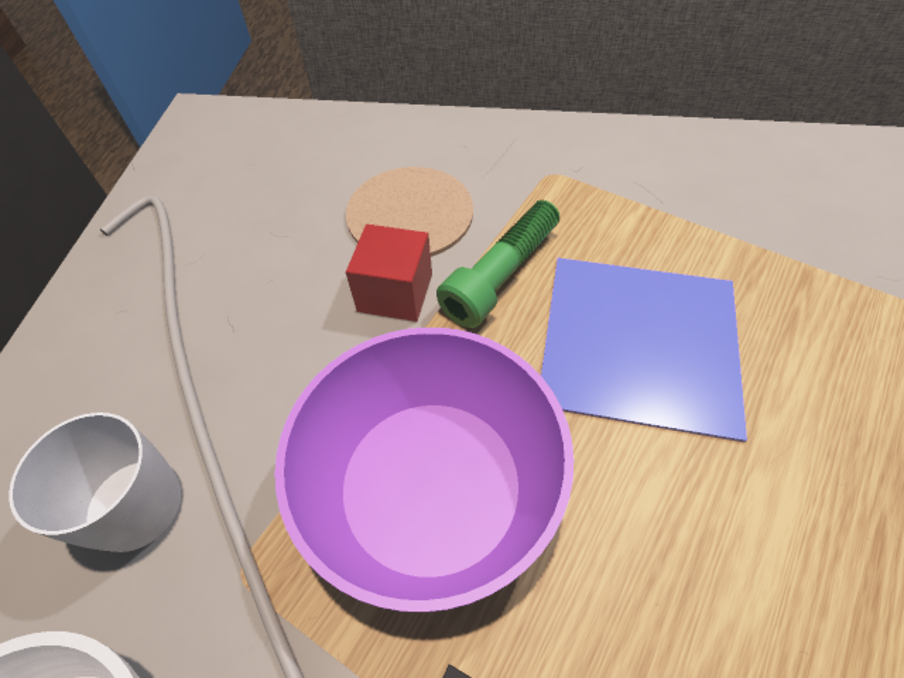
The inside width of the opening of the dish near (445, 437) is 0.12 meters.
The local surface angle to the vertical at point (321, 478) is 25 deg.
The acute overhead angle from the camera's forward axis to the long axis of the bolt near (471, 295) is 41 deg.
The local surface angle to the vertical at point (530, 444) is 25 deg.
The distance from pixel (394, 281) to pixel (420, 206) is 0.10 meters.
